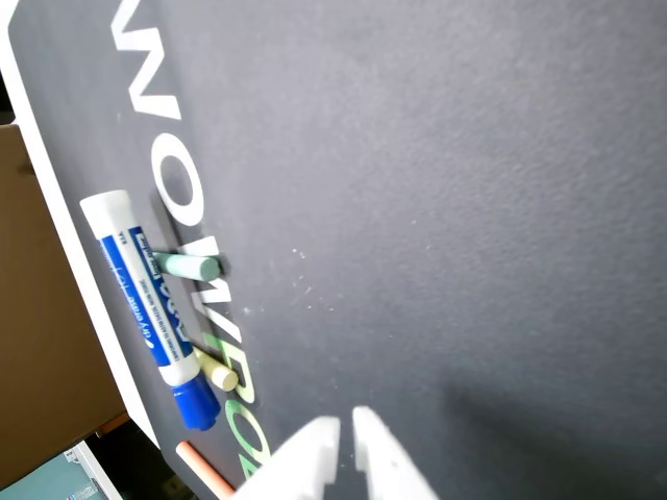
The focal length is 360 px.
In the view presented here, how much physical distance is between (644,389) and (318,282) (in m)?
0.079

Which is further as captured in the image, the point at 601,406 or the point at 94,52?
the point at 94,52

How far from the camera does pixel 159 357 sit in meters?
0.167

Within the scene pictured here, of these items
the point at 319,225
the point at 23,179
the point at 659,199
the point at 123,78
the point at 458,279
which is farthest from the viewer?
the point at 23,179

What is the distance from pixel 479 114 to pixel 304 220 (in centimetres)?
5.6

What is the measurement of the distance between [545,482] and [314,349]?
73mm

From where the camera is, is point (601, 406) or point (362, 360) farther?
point (362, 360)

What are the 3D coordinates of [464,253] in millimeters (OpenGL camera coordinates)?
(28, 0, -77)

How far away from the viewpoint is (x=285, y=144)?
10.2 centimetres

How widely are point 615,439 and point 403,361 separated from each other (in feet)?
0.154

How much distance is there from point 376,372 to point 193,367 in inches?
4.06

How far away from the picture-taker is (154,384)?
11.49 inches

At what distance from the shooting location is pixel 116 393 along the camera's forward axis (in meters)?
0.499

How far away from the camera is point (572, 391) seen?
0.236ft

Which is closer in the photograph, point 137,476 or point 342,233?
point 342,233

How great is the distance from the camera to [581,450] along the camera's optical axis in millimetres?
75

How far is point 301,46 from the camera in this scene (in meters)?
0.087

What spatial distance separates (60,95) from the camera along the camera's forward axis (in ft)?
0.695

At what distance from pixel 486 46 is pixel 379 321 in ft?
0.223

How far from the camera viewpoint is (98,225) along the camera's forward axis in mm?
154

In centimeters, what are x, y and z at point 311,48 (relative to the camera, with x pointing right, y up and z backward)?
(-0.5, 4.9, -8.6)

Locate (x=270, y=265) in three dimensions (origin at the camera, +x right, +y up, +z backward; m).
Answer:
(-0.022, -0.003, -0.127)

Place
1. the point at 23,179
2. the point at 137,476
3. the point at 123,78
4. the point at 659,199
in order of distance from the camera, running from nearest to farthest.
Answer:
the point at 659,199 → the point at 123,78 → the point at 23,179 → the point at 137,476
